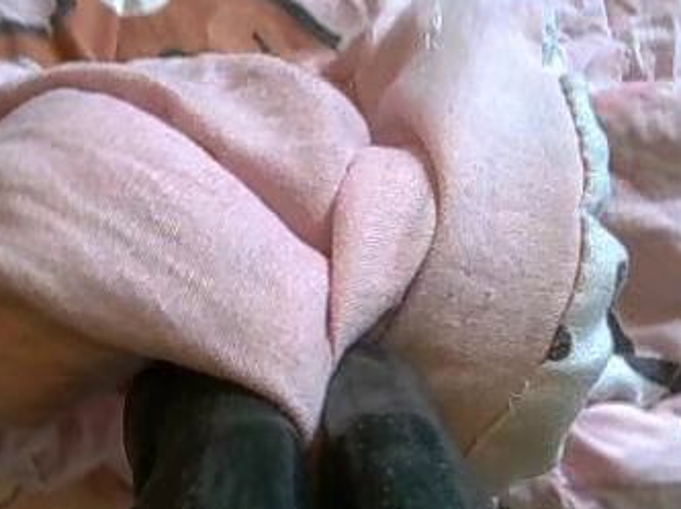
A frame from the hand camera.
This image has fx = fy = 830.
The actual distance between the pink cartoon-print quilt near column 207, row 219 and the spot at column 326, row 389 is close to 2.2 cm.
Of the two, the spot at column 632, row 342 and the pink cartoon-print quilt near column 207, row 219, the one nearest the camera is the pink cartoon-print quilt near column 207, row 219.
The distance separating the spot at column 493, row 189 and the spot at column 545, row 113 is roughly 1.9 cm.
